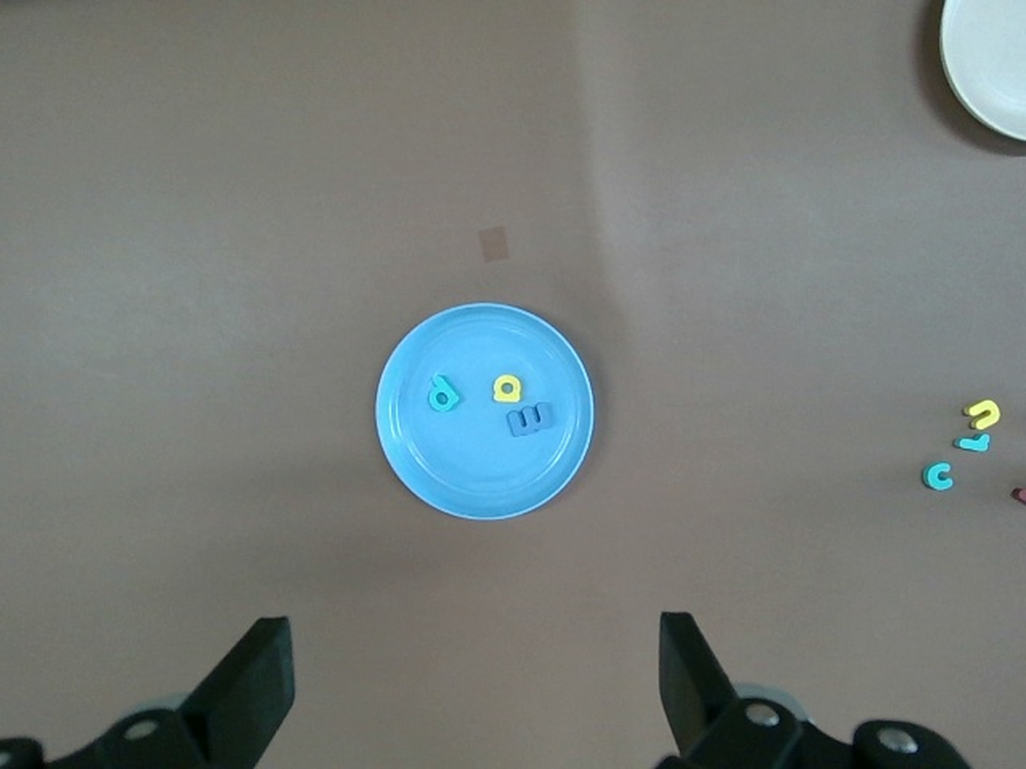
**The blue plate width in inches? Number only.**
7.8

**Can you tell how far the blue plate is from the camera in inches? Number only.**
23.1

